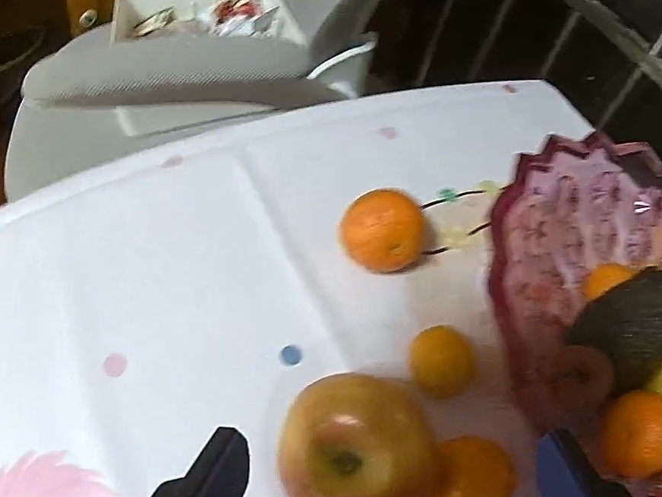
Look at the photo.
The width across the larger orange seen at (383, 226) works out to 43 mm.
